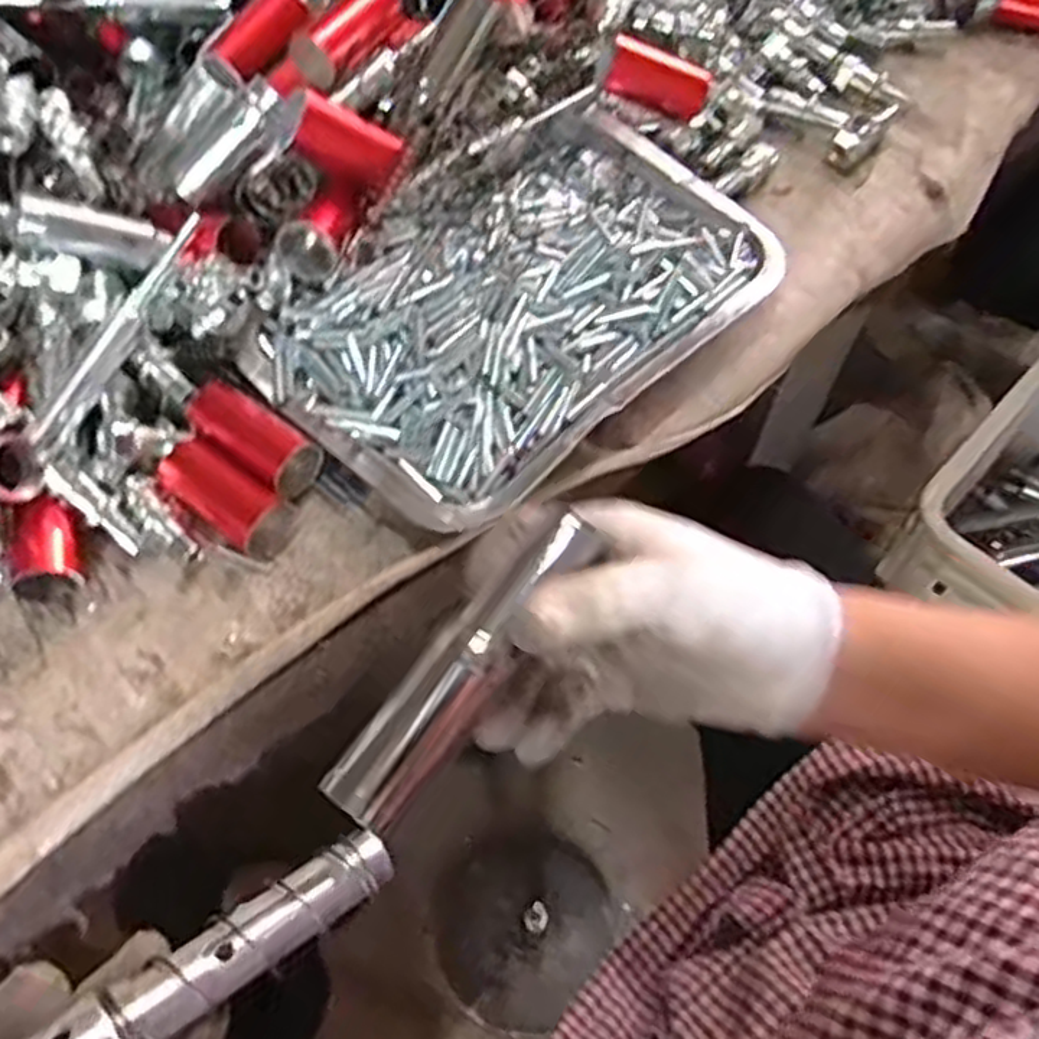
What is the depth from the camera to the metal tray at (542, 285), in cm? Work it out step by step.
Edges: (329, 455), (681, 163)
True span across the view ≈ 23.6 cm
Span in pixels = √((681 − 329)² + (455 − 163)²) = 457 px
Focal length ≈ 920 px
Depth = focal length × true span ÷ span in pixels = 920 × 23.6 ÷ 457 = 47.5 cm
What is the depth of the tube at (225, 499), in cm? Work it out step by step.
Edges: (170, 453), (286, 546)
True span across the view ≈ 7.0 cm
Span in pixels = √((286 − 170)² + (546 − 453)²) = 149 px
Depth = focal length × true span ÷ span in pixels = 920 × 7.0 ÷ 149 = 43.2 cm
